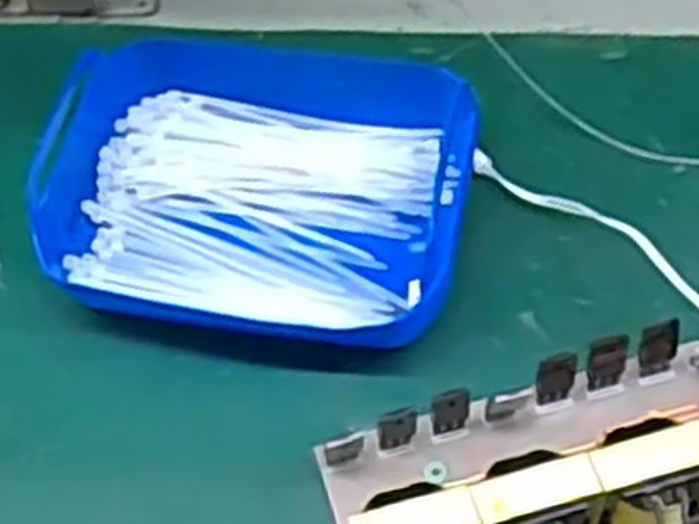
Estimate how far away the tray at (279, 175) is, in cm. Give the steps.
Edge pixels: (31, 161), (462, 215)
Physical size ≈ 20.6 cm
Size in the image = sqrt((462 - 31)^2 + (215 - 161)^2) = 434 px
Focal length ≈ 1140 px
Distance = focal length * physical size / size in the image = 1140 * 20.6 / 434 = 54.1 cm
